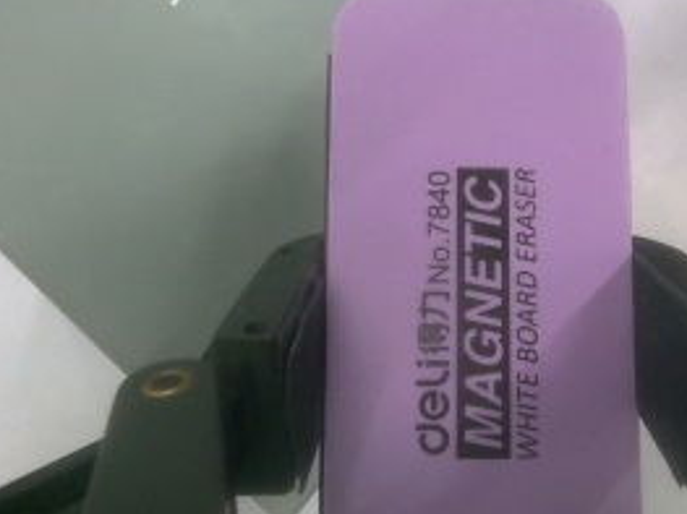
measured distance the board at (113,97) to the eraser at (479,270): 84 mm
lens-to-board at (113,97) distance: 120 mm
the eraser at (479,270) observed depth: 79 mm
the point at (239,343) to the point at (505,251) dist: 38 mm
